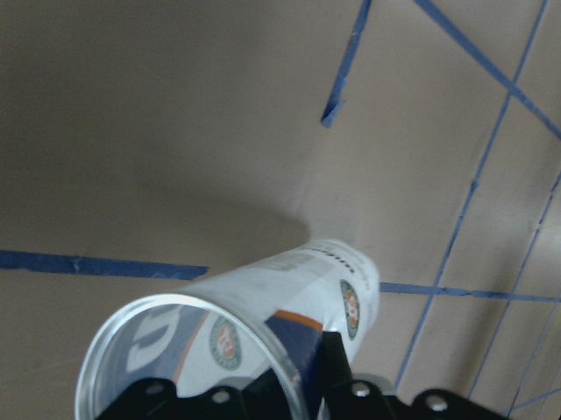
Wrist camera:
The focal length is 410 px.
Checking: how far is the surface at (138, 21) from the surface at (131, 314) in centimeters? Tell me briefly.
Close to 16.8 centimetres.
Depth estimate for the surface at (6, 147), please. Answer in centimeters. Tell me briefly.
The surface at (6, 147) sits about 21.3 centimetres away.
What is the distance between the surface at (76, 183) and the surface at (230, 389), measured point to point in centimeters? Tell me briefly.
About 17.7 centimetres apart.
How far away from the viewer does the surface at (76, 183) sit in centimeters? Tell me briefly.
About 23.7 centimetres.
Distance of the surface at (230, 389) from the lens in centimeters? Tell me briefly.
It's 11.3 centimetres away.
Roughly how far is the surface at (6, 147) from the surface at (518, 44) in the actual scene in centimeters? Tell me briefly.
I'd say 53.4 centimetres.
